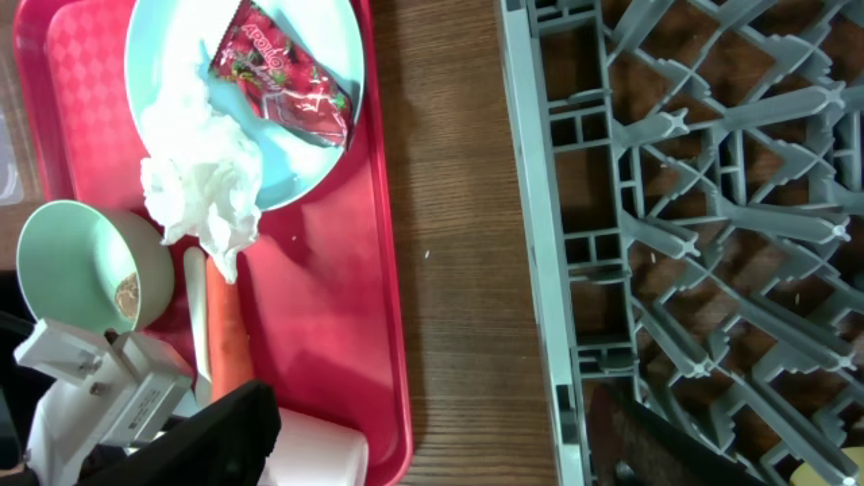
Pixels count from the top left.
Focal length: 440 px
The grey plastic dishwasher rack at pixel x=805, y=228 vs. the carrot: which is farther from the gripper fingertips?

The carrot.

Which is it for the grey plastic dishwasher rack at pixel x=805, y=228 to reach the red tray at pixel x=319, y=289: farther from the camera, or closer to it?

Farther.

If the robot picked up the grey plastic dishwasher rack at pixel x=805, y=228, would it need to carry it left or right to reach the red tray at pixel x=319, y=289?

Left.

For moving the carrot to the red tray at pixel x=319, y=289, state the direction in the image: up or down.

Up.

